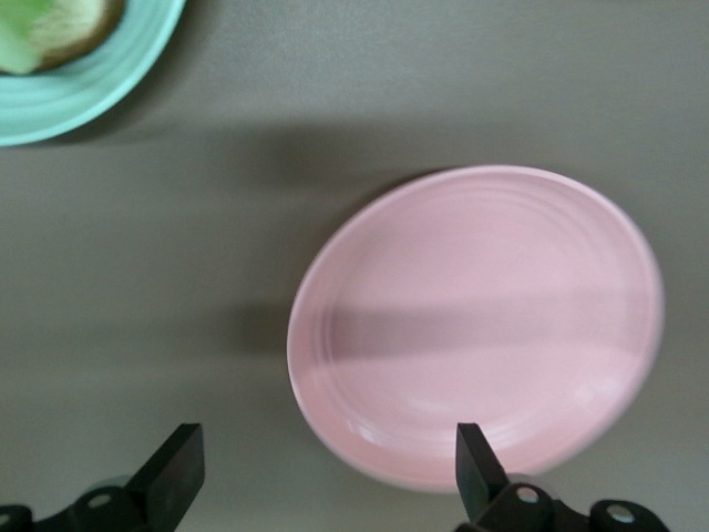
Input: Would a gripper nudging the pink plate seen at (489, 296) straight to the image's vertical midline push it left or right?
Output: Left
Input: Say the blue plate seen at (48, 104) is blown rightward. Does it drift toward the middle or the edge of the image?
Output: The middle
